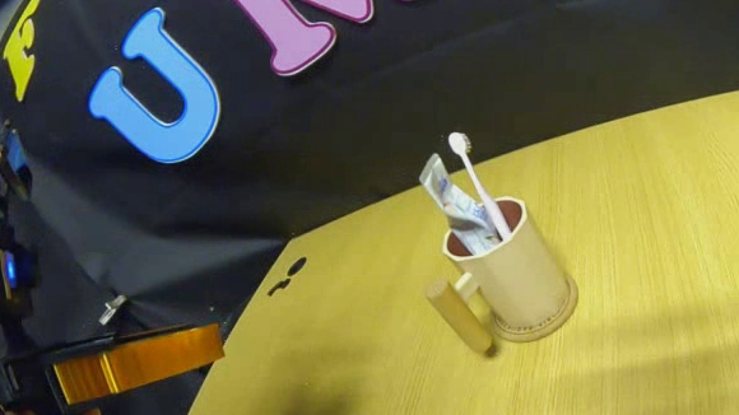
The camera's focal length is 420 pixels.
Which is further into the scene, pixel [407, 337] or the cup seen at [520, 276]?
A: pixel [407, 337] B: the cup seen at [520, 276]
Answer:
A
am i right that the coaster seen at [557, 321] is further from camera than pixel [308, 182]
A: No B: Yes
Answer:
A
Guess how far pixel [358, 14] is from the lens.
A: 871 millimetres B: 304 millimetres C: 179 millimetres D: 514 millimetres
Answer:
D
